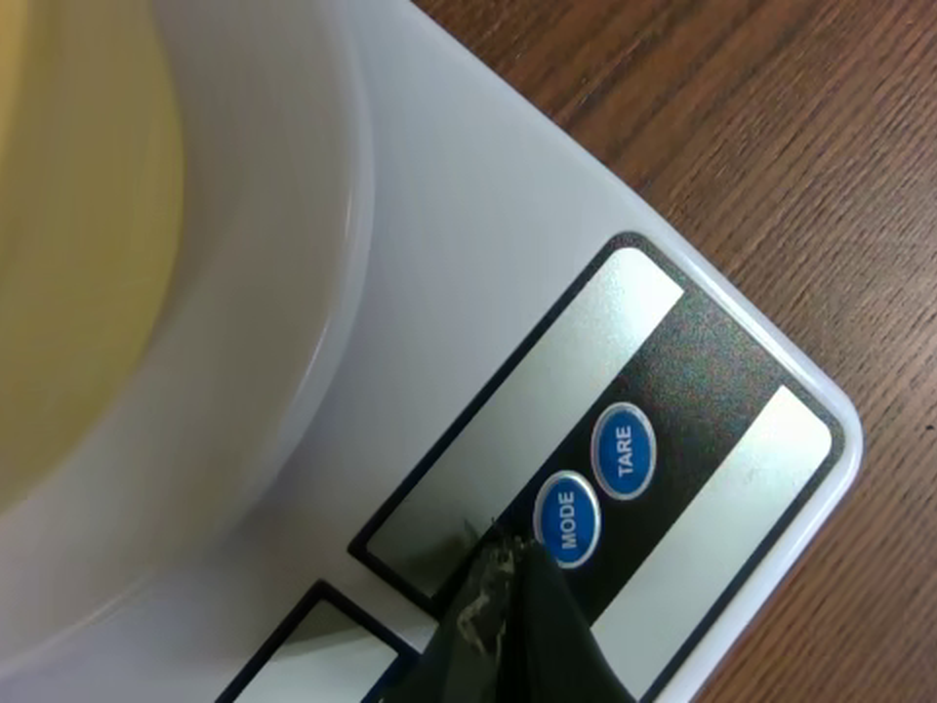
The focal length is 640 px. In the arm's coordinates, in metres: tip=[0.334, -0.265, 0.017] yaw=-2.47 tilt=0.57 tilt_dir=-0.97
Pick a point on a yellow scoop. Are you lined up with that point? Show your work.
Yellow scoop: pixel (43, 166)
Spot straight below the gripper: (516, 544)
Error right in the image: about -0.066 m
Error up in the image: about 0.057 m
Image right, in the arm's axes = (cos(yaw), sin(yaw)) = (cos(-2.47), sin(-2.47)) = (-0.783, -0.622)
Image up, in the arm's axes = (-sin(yaw), cos(yaw)) = (0.622, -0.783)
Move = error right * image right + error up * image up = -0.066 * (-0.783, -0.622) + 0.057 * (0.622, -0.783) = (0.087, -0.004) m
New position = tip + move = (0.334, -0.265) + (0.087, -0.004) = (0.421, -0.269) m
Distance to move = sqrt(0.087^2 + (-0.004)^2) = 0.087 m
Lined up (within 0.02 m)? 0.087 >= 0.02, so no
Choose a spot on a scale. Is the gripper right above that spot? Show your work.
Scale: pixel (576, 403)
Spot straight below the gripper: (516, 544)
Error right in the image: about 0.009 m
Error up in the image: about 0.027 m
Image right, in the arm's axes = (cos(yaw), sin(yaw)) = (cos(-2.47), sin(-2.47)) = (-0.783, -0.622)
Image up, in the arm's axes = (-sin(yaw), cos(yaw)) = (0.622, -0.783)
Move = error right * image right + error up * image up = 0.009 * (-0.783, -0.622) + 0.027 * (0.622, -0.783) = (0.010, -0.027) m
New position = tip + move = (0.334, -0.265) + (0.010, -0.027) = (0.344, -0.292) m
Distance to move = sqrt(0.010^2 + (-0.027)^2) = 0.029 m
Lined up (within 0.02 m)? 0.029 >= 0.02, so no
